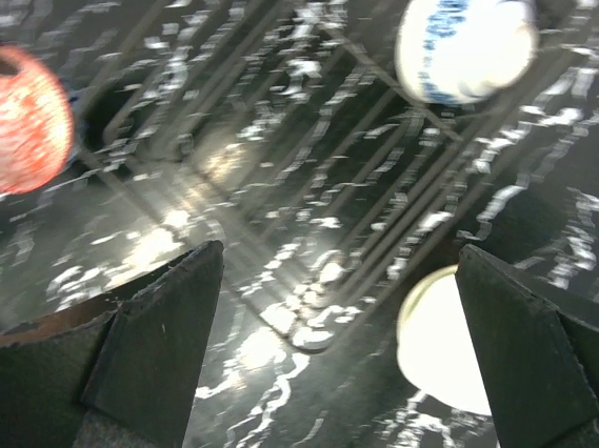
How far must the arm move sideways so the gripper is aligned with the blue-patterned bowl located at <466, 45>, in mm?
91 to the right

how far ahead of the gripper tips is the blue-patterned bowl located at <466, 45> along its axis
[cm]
18.9

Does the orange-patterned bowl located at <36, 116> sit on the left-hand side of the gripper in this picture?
yes

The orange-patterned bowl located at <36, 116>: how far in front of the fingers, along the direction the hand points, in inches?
7.8

